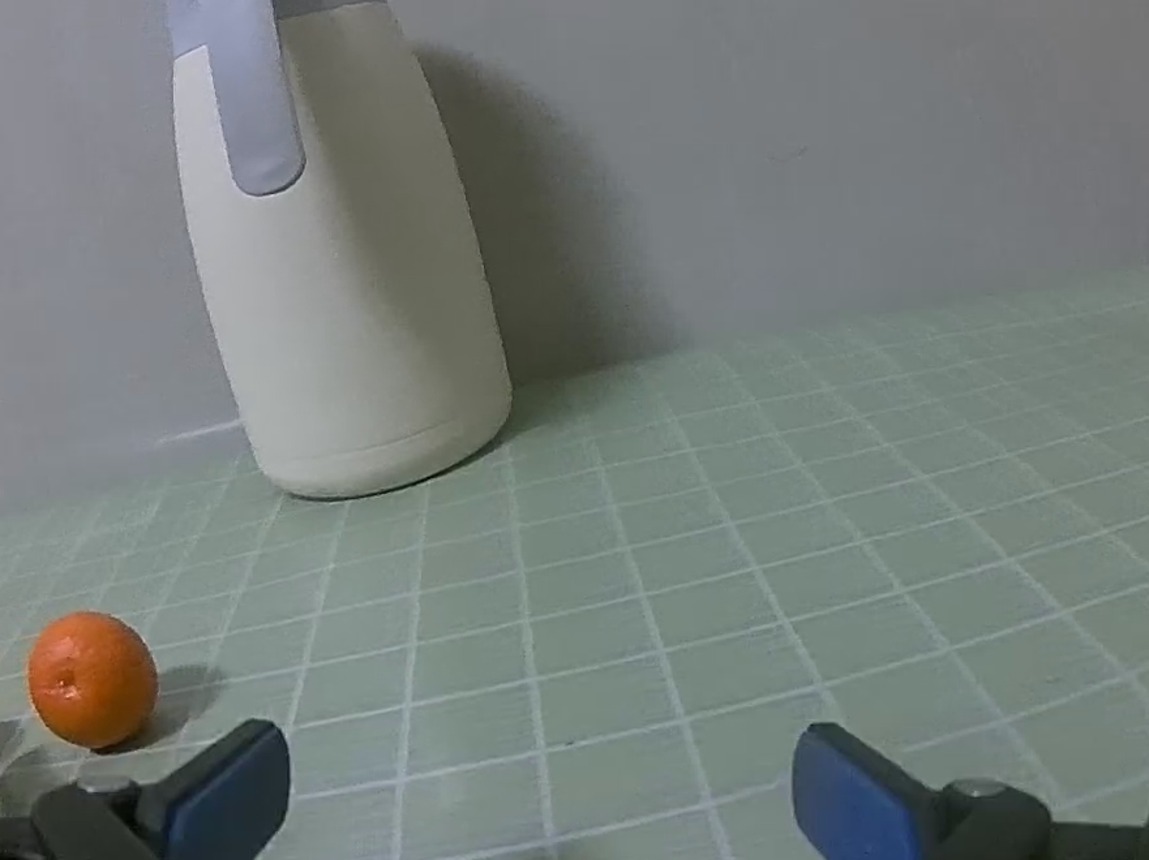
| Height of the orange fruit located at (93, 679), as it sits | 39 mm |
